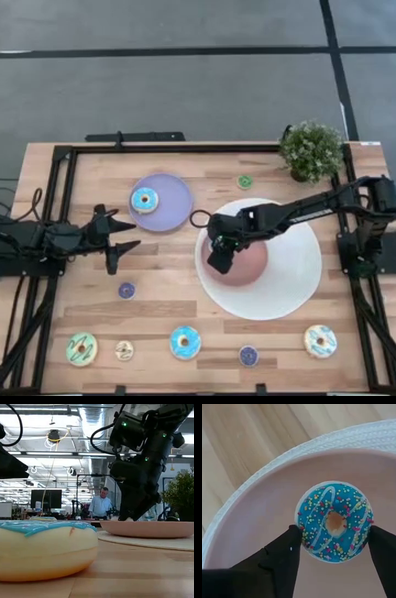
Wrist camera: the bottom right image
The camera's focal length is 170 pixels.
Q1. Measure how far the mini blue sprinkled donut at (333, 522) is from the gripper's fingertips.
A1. about 12 mm

